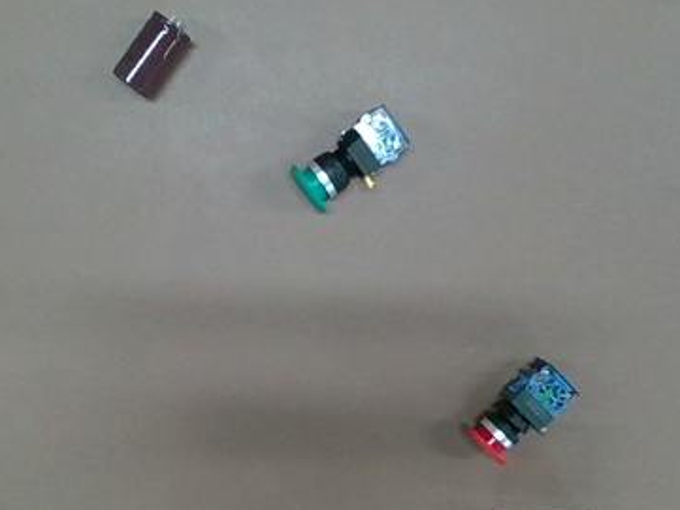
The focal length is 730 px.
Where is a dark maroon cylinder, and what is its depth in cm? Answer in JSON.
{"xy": [159, 47], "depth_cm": 48.5}
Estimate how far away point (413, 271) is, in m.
0.536
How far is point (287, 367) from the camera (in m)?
0.548
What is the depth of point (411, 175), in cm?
52.5
